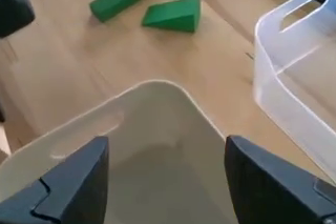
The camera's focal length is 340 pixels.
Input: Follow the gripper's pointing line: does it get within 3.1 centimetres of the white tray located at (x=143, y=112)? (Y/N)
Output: N
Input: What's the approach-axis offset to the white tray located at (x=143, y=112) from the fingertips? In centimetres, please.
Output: around 14.2 centimetres
